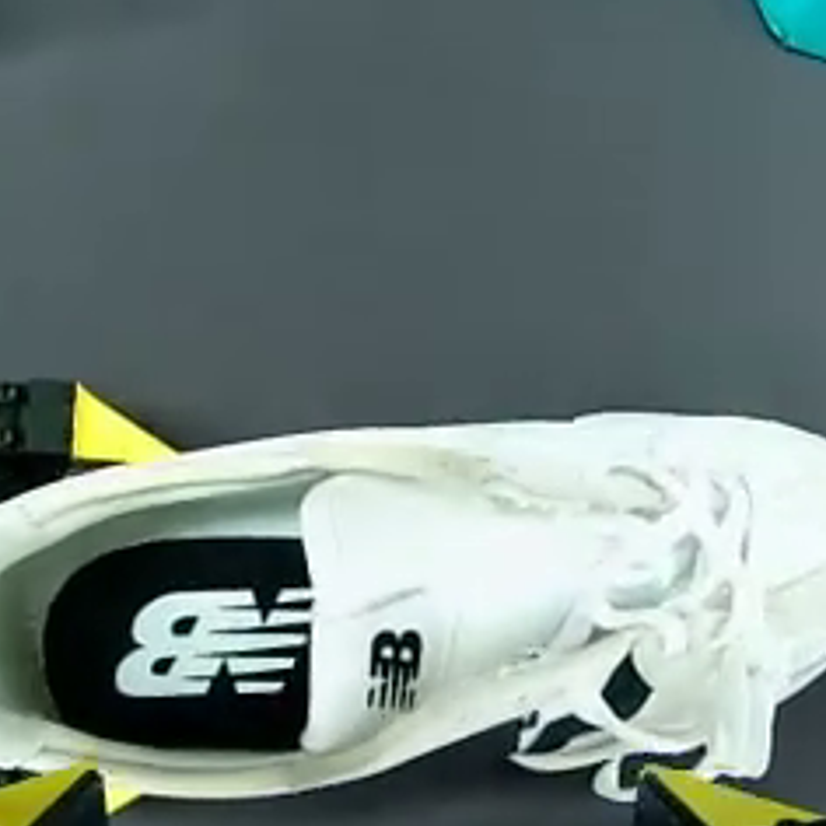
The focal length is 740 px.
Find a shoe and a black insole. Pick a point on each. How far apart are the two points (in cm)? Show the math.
Shoe: at (288, 614), depth ≈ 19.6 cm
Black insole: at (169, 638), depth ≈ 19.1 cm
Difference across the image ≈ 3.3 cm
Depth difference = 19.6 - 19.1 = 0.5 cm
Distance = sqrt(difference across the image^2 + depth difference^2) = sqrt(3.3^2 + 0.5^2) = 3.3 cm
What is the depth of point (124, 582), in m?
0.19
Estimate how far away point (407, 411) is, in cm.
24.0
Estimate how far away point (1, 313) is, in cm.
22.7
